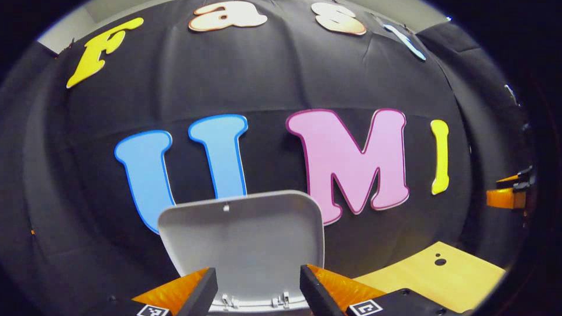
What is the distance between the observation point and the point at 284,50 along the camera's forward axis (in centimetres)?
42.0

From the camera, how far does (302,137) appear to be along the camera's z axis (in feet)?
1.36

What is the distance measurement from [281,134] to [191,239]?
30.4cm

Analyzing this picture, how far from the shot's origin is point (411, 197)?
47.8cm

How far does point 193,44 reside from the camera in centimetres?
38.2

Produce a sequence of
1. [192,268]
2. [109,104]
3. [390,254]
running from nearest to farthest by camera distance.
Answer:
[192,268] → [109,104] → [390,254]

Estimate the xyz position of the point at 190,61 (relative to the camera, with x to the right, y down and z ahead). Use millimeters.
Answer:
(-214, -294, 380)

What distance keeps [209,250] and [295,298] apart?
0.514ft

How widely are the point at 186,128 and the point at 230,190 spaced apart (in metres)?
0.19

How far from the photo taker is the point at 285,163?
41.1 centimetres

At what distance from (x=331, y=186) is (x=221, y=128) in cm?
29.1

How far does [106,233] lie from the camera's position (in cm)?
32.0

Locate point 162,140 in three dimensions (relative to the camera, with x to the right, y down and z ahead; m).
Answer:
(-0.260, -0.053, 0.354)

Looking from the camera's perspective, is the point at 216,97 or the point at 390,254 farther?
the point at 390,254

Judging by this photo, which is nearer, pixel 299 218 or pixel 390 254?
pixel 299 218

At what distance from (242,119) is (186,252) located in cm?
31.3

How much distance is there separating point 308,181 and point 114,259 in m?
0.65

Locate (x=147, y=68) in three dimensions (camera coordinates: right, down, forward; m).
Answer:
(-0.337, -0.294, 0.350)

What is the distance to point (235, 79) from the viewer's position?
1.302 ft

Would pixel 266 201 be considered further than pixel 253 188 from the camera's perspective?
No

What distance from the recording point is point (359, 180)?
1.441 ft

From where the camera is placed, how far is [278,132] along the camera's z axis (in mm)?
408

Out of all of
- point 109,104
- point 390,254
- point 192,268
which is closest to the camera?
point 192,268
